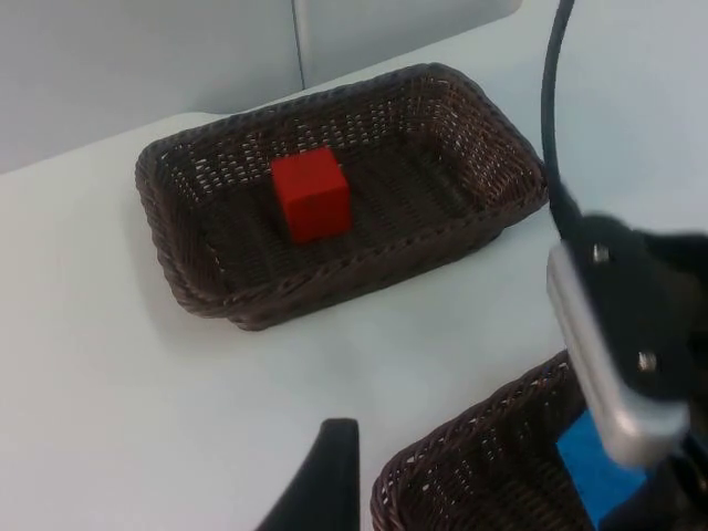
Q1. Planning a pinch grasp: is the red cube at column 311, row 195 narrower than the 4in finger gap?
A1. Yes.

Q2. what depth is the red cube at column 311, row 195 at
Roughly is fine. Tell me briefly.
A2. I'd say 20in.

